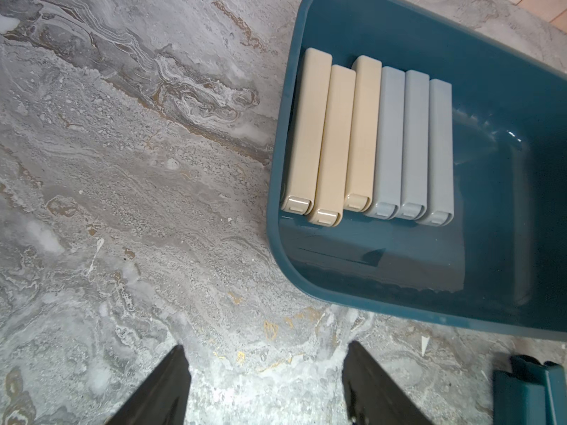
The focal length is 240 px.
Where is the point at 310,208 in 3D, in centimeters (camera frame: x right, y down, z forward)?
(2.2, -0.3, 20.6)

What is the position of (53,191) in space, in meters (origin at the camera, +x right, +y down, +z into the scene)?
(-0.188, -0.016, 0.182)

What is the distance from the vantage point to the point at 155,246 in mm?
198

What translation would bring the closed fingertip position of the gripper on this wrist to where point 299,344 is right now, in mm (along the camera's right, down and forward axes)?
(20, 62, 126)

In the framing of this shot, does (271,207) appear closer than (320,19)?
Yes

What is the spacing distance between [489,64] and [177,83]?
0.308 m

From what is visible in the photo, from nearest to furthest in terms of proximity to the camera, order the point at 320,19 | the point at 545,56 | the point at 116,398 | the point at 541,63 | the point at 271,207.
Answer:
the point at 271,207 < the point at 116,398 < the point at 320,19 < the point at 541,63 < the point at 545,56

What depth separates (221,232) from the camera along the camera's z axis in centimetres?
21.5

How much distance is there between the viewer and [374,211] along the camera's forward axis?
224mm

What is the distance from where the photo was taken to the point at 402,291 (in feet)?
0.814

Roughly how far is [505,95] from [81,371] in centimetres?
47.5

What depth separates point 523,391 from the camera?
25.1 cm

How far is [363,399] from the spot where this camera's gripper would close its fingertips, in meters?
0.036

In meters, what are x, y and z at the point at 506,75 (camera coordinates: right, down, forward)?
(0.227, -0.131, 0.263)

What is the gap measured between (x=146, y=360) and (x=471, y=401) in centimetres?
32.5

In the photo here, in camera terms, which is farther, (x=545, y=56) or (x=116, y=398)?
(x=545, y=56)

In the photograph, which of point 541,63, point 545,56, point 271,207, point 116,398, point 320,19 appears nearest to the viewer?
point 271,207

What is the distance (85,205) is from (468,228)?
0.387 metres

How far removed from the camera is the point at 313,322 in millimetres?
227

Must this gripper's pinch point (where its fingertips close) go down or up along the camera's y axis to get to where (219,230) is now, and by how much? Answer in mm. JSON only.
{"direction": "up", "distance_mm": 36}

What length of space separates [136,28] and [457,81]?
0.330m

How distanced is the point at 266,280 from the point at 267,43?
0.761 feet

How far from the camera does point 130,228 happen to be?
19.5 cm

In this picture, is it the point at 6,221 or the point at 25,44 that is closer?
the point at 6,221

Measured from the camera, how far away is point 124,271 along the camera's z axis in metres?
0.189

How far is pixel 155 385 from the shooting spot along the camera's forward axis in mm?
68

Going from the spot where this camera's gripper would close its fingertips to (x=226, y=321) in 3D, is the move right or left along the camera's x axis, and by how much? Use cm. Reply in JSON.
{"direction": "left", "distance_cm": 4.4}
